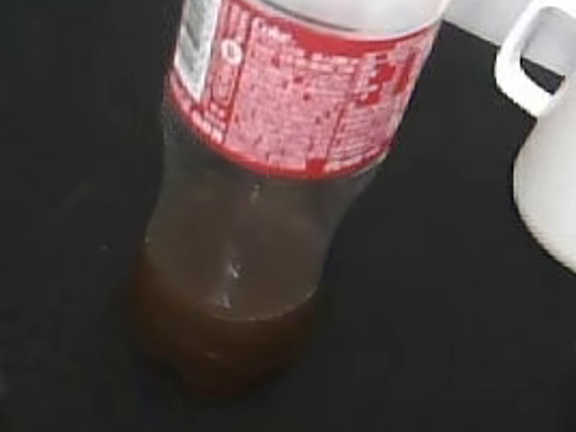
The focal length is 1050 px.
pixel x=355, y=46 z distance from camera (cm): 23
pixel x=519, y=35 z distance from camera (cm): 45
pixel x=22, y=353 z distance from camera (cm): 32
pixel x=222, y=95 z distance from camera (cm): 25
